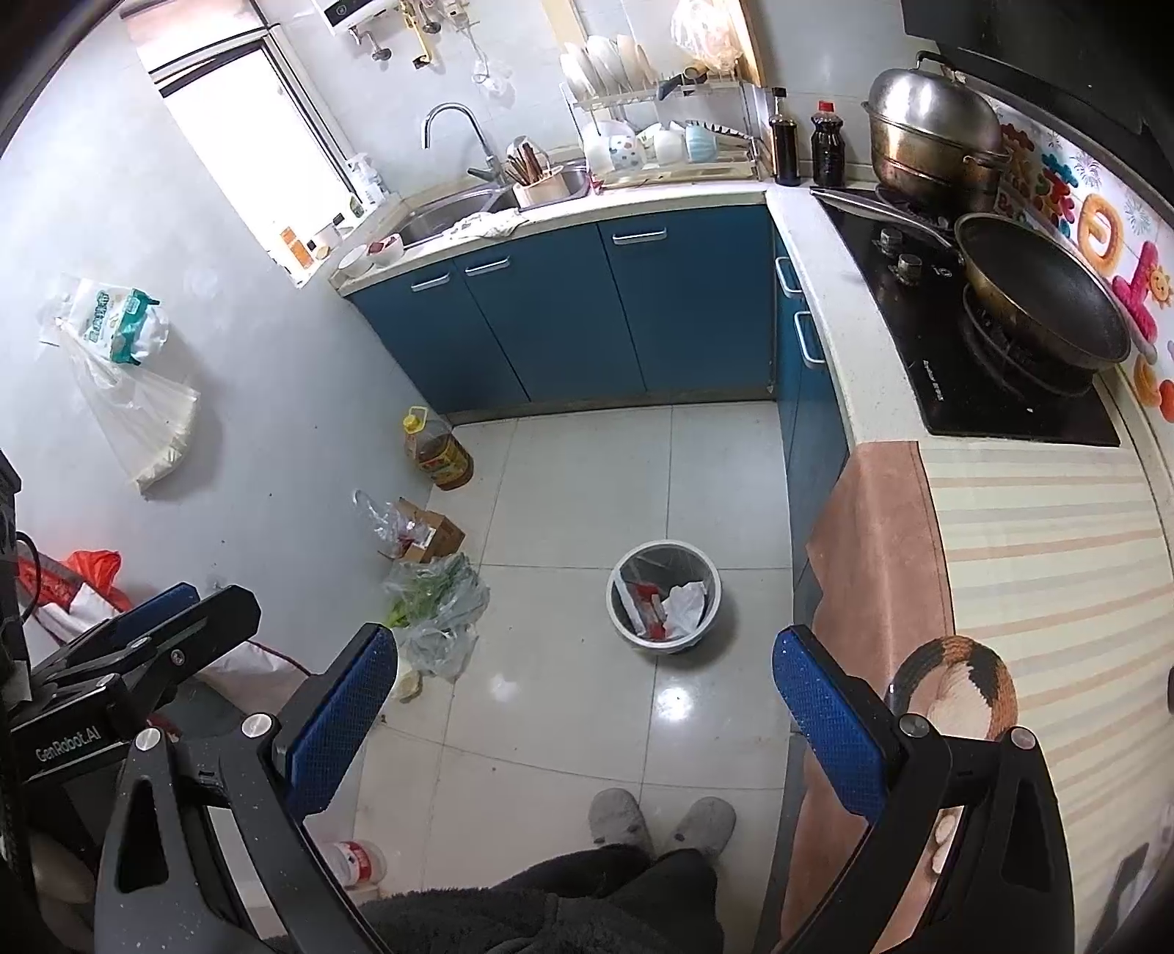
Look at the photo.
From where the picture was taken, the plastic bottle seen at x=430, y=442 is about 1.44 meters away.
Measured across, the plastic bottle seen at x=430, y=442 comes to 0.16 meters.
